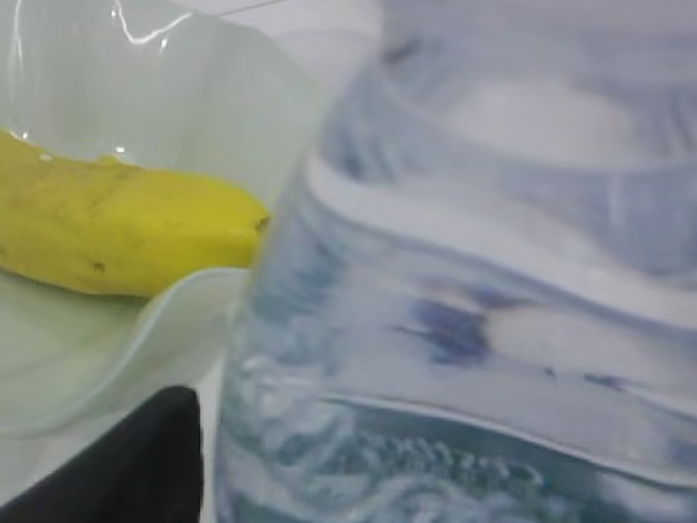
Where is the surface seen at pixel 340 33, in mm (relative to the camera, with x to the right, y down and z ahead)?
(-4, -125, 417)

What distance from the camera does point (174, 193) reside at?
8.58 inches

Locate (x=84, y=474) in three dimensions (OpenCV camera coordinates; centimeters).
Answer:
(-3.1, 2.5, 9.4)

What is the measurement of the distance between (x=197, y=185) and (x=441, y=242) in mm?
97

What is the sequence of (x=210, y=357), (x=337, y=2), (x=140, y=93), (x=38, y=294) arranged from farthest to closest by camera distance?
(x=337, y=2) > (x=140, y=93) > (x=38, y=294) > (x=210, y=357)

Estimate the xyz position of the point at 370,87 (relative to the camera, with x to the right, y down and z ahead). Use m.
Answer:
(0.011, -0.084, 0.368)

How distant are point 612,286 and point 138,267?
0.160 metres

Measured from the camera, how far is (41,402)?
0.728 feet

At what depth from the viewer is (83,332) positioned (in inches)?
9.53

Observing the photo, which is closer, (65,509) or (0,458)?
(65,509)

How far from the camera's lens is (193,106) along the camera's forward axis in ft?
0.989

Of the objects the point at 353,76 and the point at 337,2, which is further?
the point at 337,2

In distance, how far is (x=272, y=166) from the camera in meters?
0.263

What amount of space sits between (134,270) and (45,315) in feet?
0.155

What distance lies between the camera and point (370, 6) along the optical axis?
0.448m

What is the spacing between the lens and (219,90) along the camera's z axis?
0.294 m

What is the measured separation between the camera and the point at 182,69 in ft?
1.006

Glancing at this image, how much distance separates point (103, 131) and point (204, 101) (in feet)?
0.148

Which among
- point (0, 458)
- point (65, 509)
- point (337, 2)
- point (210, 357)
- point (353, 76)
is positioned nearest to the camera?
point (65, 509)

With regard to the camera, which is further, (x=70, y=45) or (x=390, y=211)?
(x=70, y=45)

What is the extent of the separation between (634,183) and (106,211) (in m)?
0.214

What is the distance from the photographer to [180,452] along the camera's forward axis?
0.361 ft
